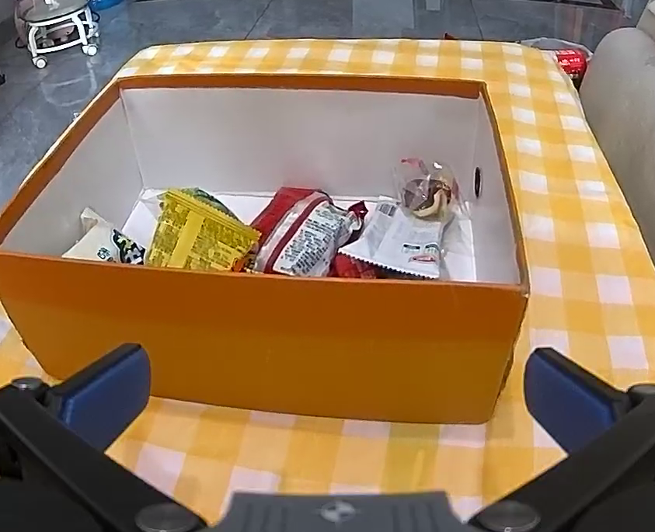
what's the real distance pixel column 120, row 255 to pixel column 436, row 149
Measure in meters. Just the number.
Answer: 0.251
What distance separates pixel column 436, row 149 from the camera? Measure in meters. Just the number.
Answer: 0.448
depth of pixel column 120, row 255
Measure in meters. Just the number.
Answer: 0.362
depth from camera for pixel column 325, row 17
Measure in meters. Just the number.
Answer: 2.018
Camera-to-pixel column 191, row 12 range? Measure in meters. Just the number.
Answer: 2.145
